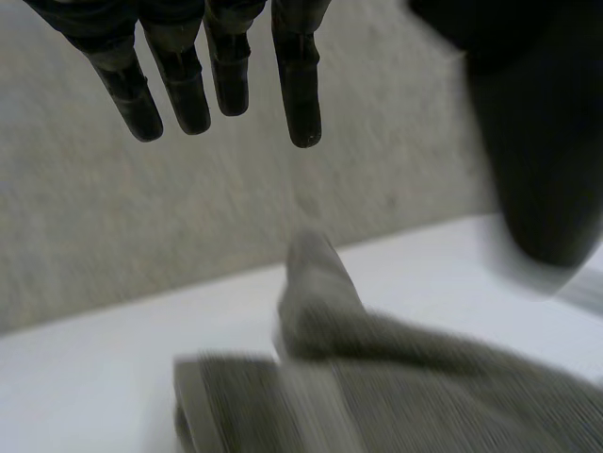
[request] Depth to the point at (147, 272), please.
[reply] 65.0 cm
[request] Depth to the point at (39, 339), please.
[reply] 57.0 cm
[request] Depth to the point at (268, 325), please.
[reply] 54.7 cm
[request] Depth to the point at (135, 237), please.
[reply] 63.1 cm
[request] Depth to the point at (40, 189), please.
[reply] 57.3 cm
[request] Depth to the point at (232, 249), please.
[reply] 68.8 cm
